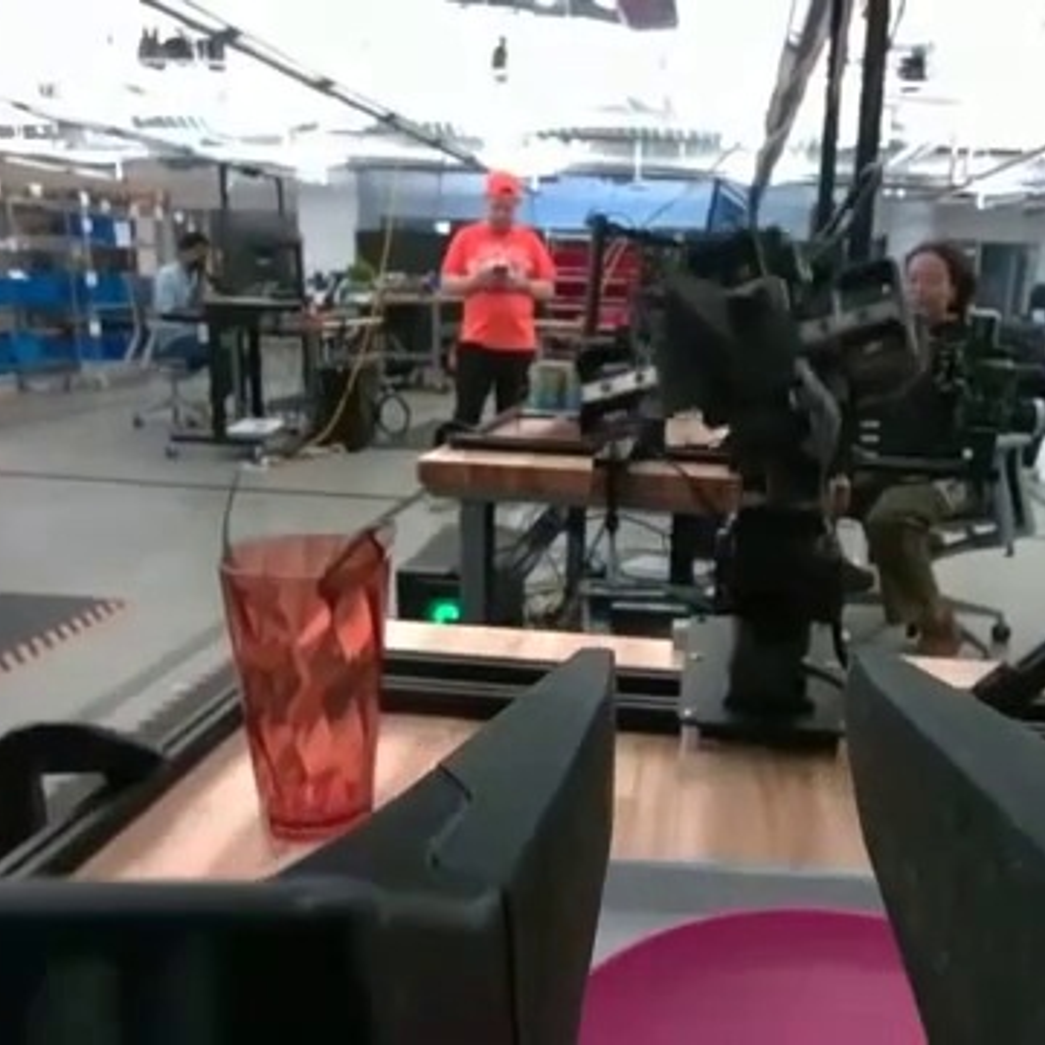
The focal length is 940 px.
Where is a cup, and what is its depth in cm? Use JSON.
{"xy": [303, 683], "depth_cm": 49.9}
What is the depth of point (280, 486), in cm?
459.9
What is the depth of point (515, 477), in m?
1.632
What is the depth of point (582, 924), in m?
0.082
